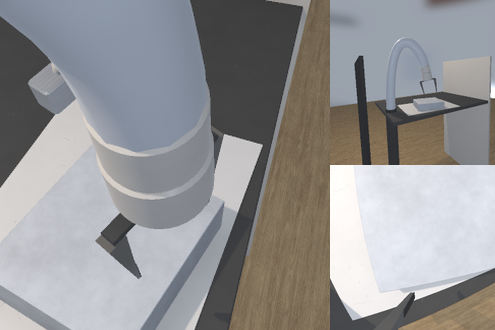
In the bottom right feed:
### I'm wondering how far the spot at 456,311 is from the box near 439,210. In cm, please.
roughly 118.7 cm

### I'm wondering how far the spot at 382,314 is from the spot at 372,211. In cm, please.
roughly 18.6 cm

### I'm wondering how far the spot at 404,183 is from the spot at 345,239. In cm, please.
roughly 14.4 cm

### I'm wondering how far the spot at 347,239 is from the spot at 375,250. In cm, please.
roughly 8.6 cm

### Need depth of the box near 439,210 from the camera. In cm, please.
Its depth is about 22.4 cm.

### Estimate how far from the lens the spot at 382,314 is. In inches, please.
That's 12.5 in.

